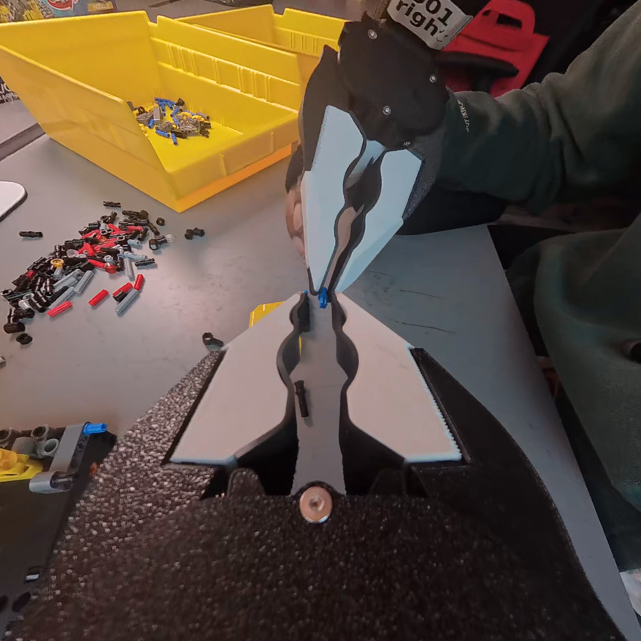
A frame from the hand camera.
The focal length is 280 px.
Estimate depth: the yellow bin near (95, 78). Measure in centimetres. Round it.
40 cm

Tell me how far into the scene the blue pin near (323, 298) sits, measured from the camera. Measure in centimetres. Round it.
16 cm

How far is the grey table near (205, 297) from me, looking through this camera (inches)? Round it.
9 in

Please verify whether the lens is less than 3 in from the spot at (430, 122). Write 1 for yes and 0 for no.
0

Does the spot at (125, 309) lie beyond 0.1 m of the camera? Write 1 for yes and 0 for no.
1

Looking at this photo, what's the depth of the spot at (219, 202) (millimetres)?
323 mm

